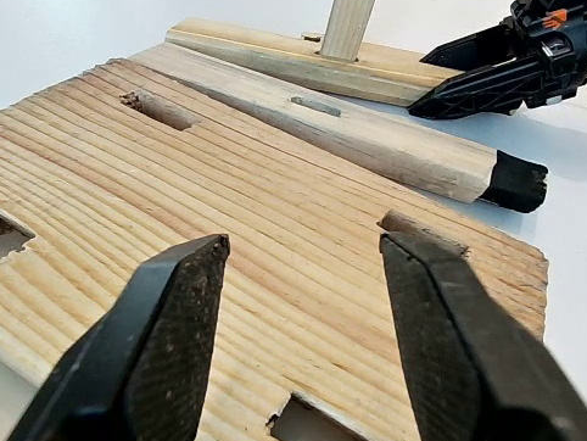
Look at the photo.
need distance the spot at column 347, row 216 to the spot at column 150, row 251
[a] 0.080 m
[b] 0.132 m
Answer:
[a] 0.080 m
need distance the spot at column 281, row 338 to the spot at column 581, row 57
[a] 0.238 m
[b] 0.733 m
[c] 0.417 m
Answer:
[a] 0.238 m
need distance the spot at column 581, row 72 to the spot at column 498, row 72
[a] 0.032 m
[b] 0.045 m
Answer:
[b] 0.045 m
